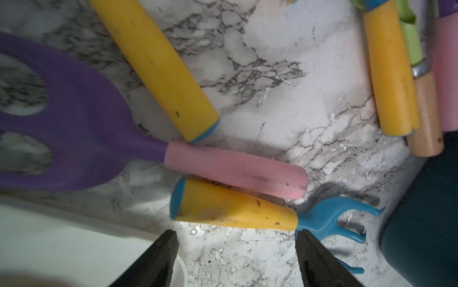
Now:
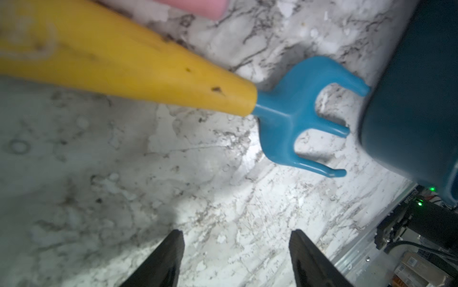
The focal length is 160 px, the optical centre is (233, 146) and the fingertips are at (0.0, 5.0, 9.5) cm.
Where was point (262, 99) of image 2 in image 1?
[300, 222]
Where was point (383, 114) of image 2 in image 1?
[399, 236]
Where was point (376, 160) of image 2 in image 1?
[394, 269]
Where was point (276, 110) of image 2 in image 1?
[309, 227]
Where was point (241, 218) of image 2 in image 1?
out of view
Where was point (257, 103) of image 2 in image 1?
[297, 225]
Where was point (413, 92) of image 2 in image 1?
[421, 229]
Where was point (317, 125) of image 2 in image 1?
[341, 233]
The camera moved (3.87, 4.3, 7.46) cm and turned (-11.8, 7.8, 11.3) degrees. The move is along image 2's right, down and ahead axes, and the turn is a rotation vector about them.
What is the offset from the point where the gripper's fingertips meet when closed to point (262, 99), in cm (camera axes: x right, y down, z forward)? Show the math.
In image 1: (300, 222)
Lens distortion: small, but non-square pixels can throw off triangulation
Estimated depth ~ 8.1 cm
Right of the camera ~ 1.4 cm
Down from the camera ~ -2.2 cm
Offset = (right, down, depth) - fingertips = (1.4, -2.2, 8.1) - (0.0, 5.0, 9.5) = (1.4, -7.2, -1.4) cm
Between the fingers? no
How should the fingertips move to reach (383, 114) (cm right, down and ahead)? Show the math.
In image 1: (399, 236)
Lens distortion: small, but non-square pixels can throw off triangulation
Estimated depth ~ 13.3 cm
Right of the camera ~ 12.5 cm
Down from the camera ~ -2.4 cm
Offset = (right, down, depth) - fingertips = (12.5, -2.4, 13.3) - (0.0, 5.0, 9.5) = (12.5, -7.4, 3.8) cm
Between the fingers? no
